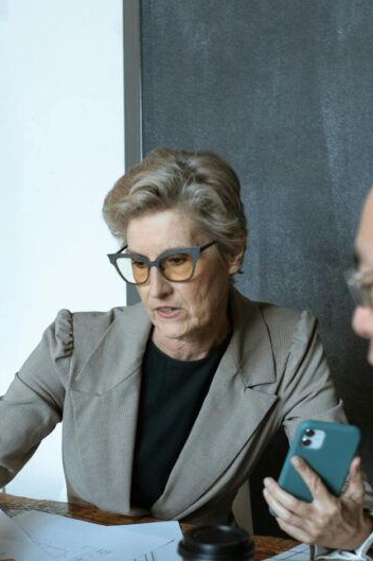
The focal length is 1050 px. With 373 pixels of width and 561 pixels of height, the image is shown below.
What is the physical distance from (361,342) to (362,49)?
27.9 inches

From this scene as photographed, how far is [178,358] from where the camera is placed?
2098mm

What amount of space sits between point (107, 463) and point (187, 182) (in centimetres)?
55

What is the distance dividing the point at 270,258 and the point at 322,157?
0.29m

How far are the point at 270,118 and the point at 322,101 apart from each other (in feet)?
0.48

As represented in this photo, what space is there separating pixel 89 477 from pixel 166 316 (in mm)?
350

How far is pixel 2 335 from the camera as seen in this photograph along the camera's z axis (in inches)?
122

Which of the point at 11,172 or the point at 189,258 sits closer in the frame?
the point at 189,258

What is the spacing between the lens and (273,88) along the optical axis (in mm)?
2738

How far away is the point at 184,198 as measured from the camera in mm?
1980

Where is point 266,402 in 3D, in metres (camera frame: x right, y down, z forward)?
(0.16, 0.24, 2.02)

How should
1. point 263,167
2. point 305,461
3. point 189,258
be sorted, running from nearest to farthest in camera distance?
point 305,461
point 189,258
point 263,167

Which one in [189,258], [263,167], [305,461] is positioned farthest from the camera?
[263,167]

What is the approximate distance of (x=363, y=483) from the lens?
1.66 metres

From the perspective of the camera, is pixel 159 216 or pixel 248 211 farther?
pixel 248 211

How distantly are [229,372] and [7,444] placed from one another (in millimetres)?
451

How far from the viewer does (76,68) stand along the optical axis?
2.95 metres

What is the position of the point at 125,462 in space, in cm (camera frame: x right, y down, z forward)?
(-12, 35, 199)

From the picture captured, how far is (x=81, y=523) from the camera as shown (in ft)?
5.85

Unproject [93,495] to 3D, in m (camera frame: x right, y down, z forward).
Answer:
(-0.18, 0.42, 2.01)

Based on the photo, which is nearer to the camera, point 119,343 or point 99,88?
point 119,343

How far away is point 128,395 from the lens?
6.69 feet

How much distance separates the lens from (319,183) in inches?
106
